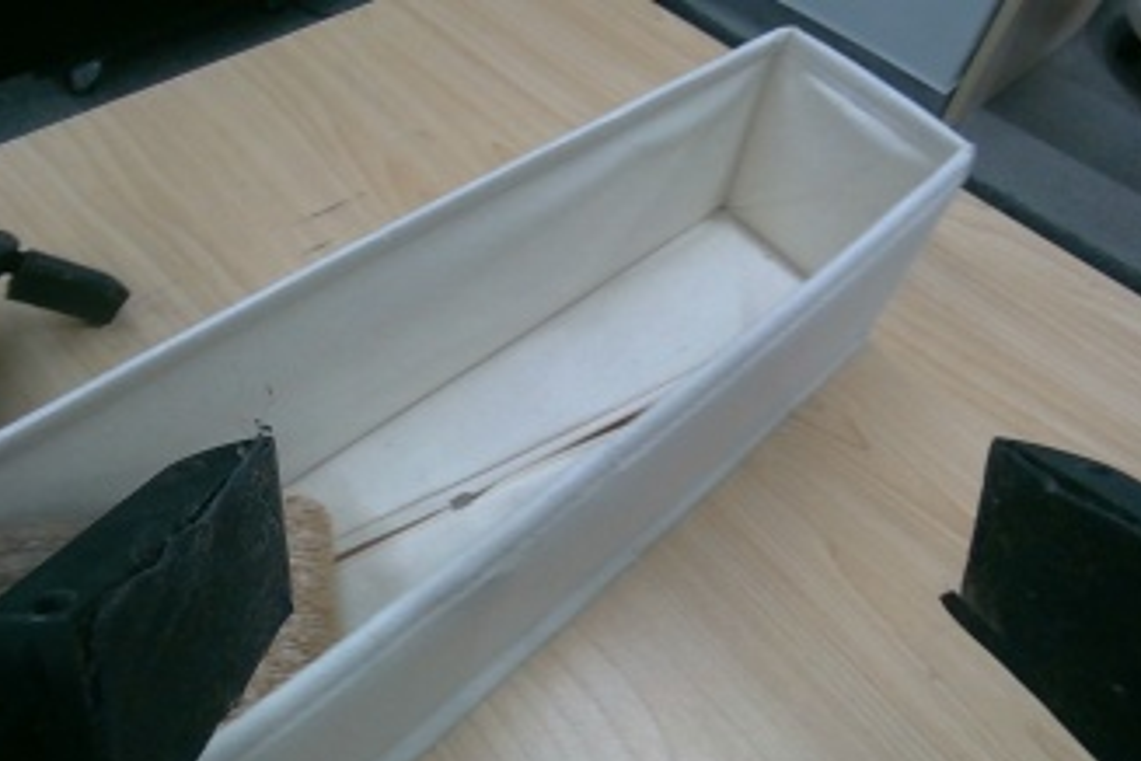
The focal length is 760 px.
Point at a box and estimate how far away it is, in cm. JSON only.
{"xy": [514, 375], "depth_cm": 31.7}
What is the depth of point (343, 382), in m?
0.267
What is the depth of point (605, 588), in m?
0.283
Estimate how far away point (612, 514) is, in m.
0.231
